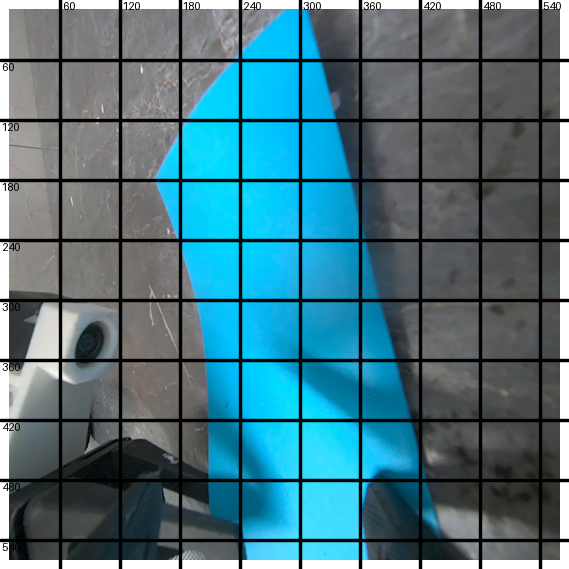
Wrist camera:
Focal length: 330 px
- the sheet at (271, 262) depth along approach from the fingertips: 4.6cm
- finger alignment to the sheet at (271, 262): 0.4cm right, 4.8cm up
